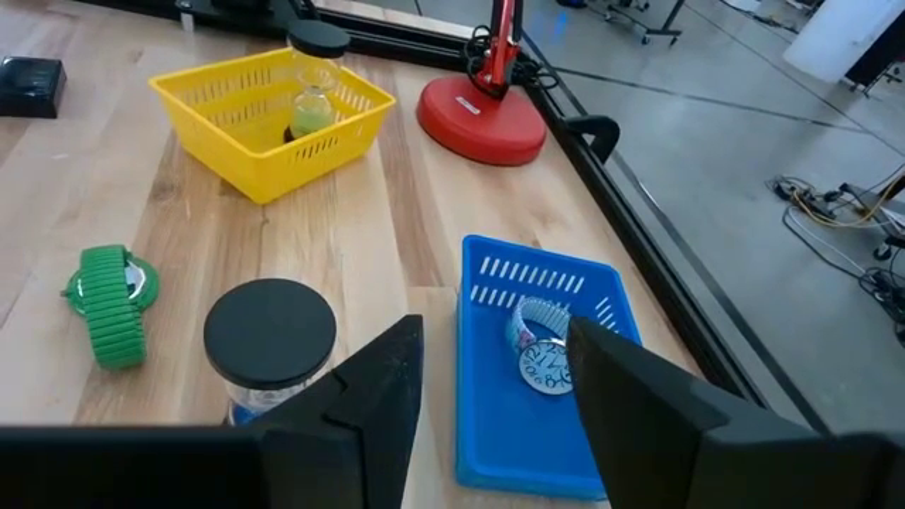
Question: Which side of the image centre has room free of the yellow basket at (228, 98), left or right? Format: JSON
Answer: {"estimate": "right"}

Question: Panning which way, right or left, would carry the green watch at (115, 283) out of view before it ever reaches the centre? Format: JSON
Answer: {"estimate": "right"}

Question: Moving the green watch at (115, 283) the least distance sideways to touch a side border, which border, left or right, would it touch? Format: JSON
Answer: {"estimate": "left"}

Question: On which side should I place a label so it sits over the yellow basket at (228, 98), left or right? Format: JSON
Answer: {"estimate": "left"}

